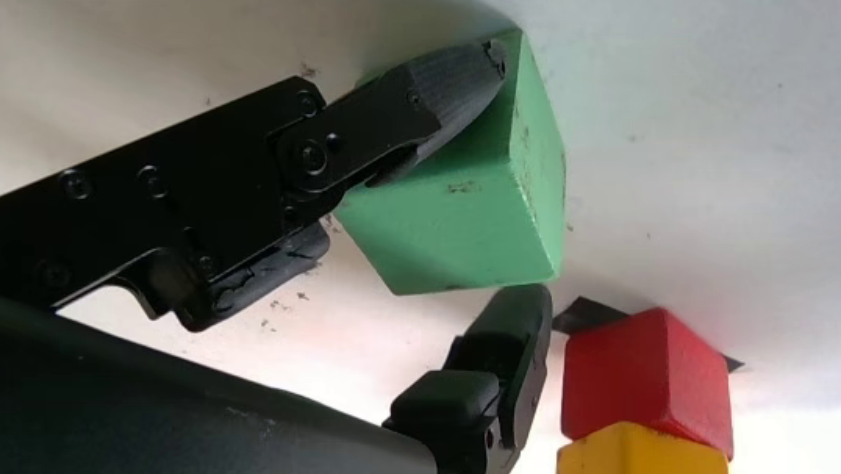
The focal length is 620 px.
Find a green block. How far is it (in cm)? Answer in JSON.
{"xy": [466, 218], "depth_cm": 14.3}
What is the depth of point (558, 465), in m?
0.249
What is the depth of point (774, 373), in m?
0.265
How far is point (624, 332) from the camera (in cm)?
24.9
